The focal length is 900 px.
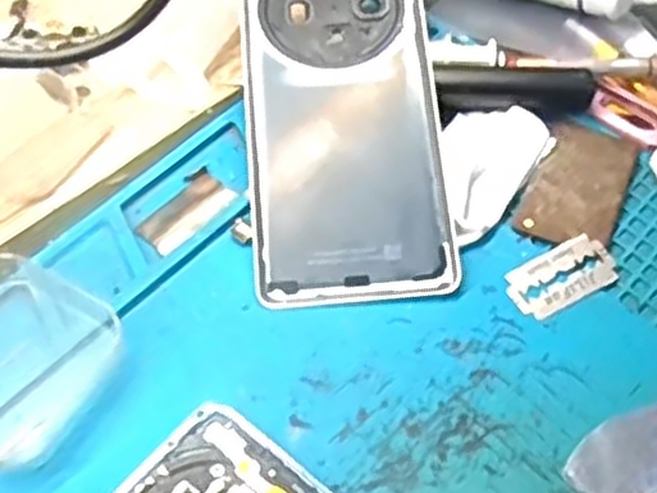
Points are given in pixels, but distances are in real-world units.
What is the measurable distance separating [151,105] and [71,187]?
0.051 metres

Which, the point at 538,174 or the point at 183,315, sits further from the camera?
the point at 538,174

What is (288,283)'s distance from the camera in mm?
330

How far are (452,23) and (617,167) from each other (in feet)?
0.343

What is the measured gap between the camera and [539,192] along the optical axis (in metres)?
0.352

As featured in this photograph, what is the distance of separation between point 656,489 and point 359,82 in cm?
18.8

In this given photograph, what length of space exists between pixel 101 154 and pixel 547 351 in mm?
194

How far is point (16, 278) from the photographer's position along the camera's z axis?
326mm

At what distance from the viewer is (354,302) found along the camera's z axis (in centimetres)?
32.6

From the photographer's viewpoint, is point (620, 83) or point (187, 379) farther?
point (620, 83)

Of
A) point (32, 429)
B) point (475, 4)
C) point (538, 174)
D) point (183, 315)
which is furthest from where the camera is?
point (475, 4)

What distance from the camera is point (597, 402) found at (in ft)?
1.003

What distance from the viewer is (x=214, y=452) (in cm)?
28.9

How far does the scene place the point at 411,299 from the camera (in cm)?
32.7

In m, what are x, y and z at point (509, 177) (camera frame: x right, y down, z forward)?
(0.071, -0.027, 0.350)

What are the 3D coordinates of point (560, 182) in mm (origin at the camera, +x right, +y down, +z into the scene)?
(92, -25, 355)

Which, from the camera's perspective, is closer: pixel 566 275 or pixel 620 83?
pixel 566 275

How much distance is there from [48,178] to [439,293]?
163 millimetres

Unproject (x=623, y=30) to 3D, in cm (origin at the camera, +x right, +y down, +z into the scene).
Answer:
(13.3, -9.7, 40.1)

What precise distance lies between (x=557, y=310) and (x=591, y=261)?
0.025 m

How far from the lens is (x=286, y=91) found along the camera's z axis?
1.185ft

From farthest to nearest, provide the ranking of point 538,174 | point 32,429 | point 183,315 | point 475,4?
point 475,4
point 538,174
point 183,315
point 32,429

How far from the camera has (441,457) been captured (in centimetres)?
29.5
